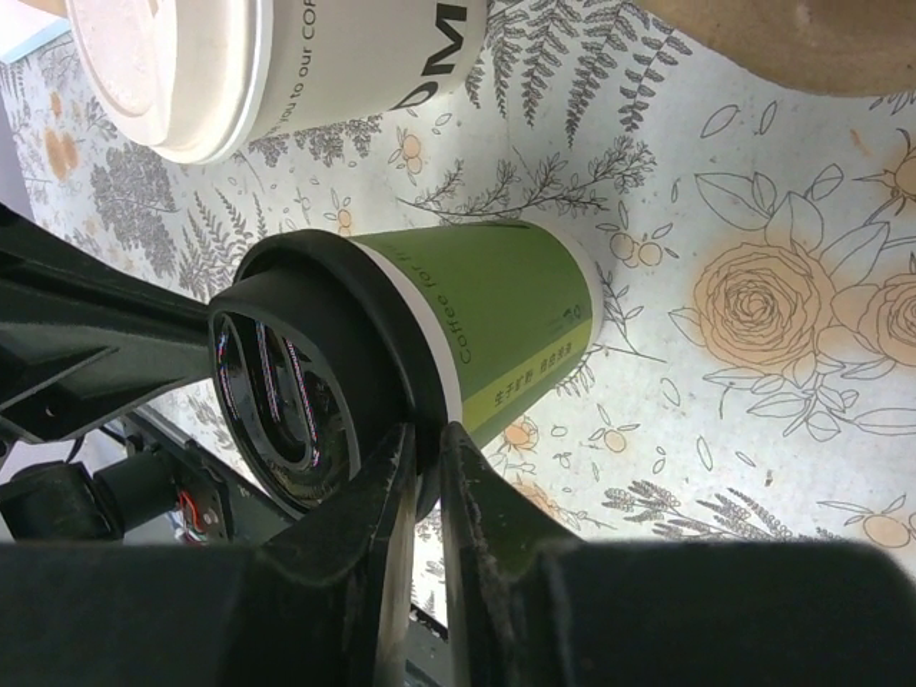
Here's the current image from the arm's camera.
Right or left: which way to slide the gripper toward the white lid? Left
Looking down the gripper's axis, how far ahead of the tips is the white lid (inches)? Roughly 2.5 inches
